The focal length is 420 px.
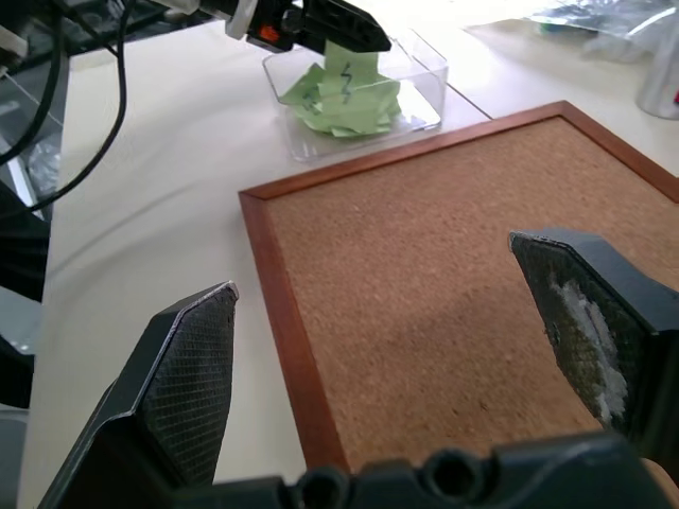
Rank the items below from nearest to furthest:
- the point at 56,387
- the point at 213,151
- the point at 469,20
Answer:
the point at 56,387 → the point at 213,151 → the point at 469,20

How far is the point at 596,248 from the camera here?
7.3 centimetres

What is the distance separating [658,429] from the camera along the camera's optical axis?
0.062 meters

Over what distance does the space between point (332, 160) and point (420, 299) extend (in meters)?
0.153

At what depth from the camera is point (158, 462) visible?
6.3 centimetres

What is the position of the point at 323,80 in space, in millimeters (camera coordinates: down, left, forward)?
(-152, 10, 359)

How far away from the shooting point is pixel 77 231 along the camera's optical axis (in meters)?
0.310

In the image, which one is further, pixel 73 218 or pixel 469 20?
pixel 469 20

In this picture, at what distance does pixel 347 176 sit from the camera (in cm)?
32.8

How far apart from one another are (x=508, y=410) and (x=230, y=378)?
160 millimetres

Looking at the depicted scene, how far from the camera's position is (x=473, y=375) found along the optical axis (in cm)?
21.5

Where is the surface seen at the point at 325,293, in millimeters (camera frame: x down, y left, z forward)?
(23, 6, 254)

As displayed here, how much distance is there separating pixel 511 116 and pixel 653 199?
134mm

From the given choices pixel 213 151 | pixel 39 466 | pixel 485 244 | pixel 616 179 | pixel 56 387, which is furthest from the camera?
pixel 213 151

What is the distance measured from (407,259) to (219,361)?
0.196 meters

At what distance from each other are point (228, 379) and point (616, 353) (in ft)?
0.247

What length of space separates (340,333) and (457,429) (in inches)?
3.06

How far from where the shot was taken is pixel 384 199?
0.308 meters

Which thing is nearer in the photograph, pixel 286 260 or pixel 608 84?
pixel 286 260

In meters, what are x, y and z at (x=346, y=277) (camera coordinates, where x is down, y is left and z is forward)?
(0.014, -0.007, 0.261)

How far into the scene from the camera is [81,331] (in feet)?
0.823

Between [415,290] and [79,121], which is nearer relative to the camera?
[415,290]

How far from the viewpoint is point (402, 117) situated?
1.186 ft
